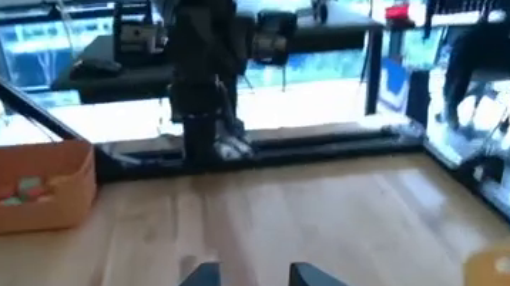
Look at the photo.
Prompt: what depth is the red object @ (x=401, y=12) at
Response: Approx. 2.234 m.

